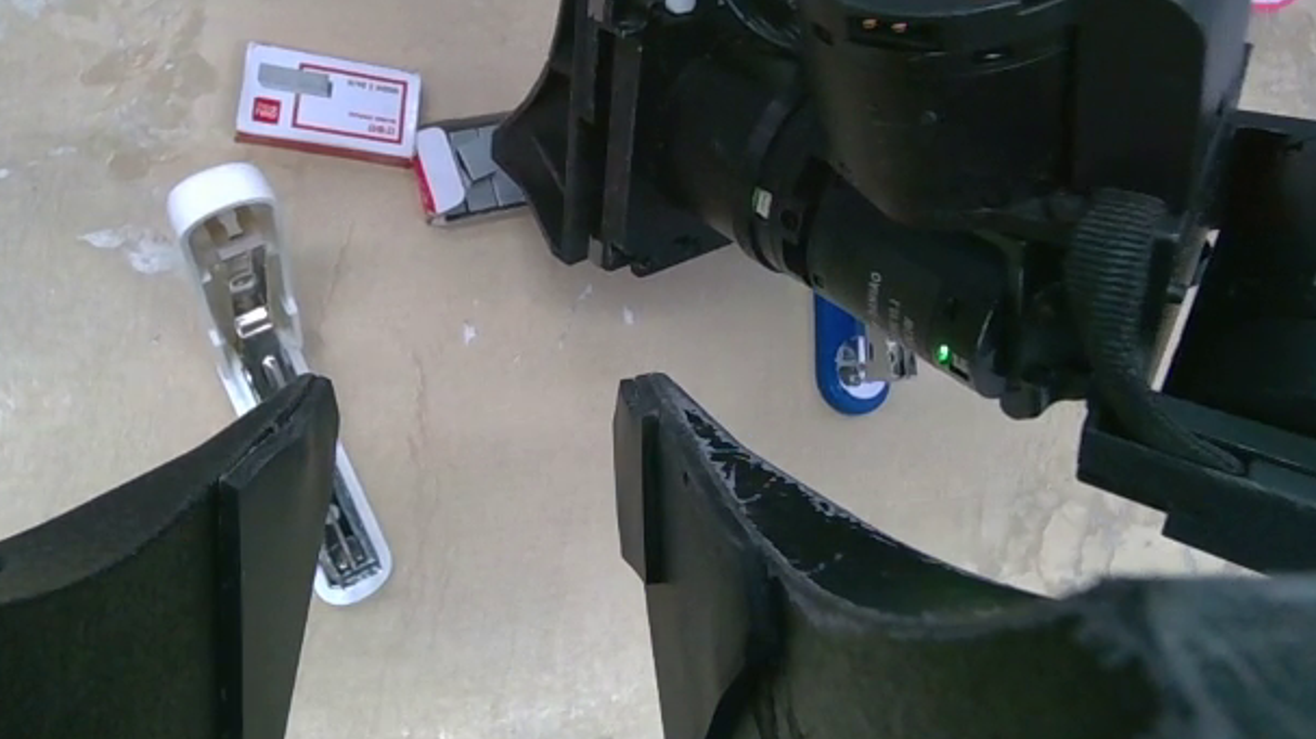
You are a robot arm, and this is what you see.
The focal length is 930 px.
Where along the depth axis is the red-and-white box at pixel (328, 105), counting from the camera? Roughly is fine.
about 36 centimetres

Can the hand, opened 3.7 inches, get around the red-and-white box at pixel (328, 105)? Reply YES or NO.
YES

